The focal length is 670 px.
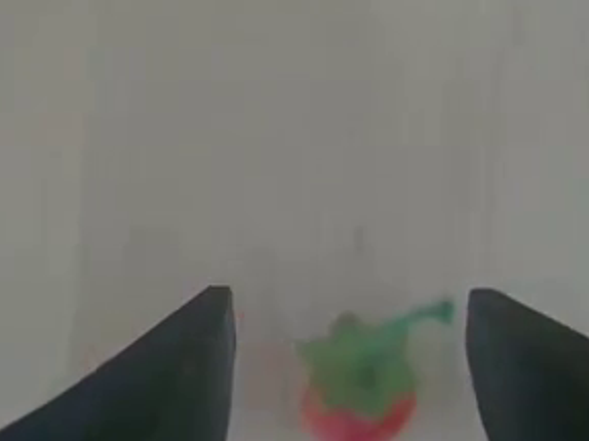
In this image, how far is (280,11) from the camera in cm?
17.0

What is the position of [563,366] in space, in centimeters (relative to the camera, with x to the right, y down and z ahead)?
(3.2, 1.7, 7.9)

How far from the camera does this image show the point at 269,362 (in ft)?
0.527

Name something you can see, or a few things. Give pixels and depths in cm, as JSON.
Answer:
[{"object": "small red strawberry", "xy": [356, 403], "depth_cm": 15.9}]

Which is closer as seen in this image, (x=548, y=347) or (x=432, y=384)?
(x=548, y=347)

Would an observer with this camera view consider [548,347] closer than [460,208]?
Yes

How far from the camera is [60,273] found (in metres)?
0.165

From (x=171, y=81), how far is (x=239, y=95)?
18mm

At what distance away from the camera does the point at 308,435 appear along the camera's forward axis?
0.519 feet

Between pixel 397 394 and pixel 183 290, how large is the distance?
0.057 metres

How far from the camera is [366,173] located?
16.5cm

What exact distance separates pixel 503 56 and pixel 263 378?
99mm

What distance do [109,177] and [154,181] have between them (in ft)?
0.038

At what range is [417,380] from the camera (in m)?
0.159

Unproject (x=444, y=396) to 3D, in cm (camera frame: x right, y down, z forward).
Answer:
(3.5, 4.2, 15.8)

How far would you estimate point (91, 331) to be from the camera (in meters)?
0.163

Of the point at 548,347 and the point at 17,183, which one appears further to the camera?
the point at 17,183

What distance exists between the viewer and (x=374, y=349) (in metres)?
0.160
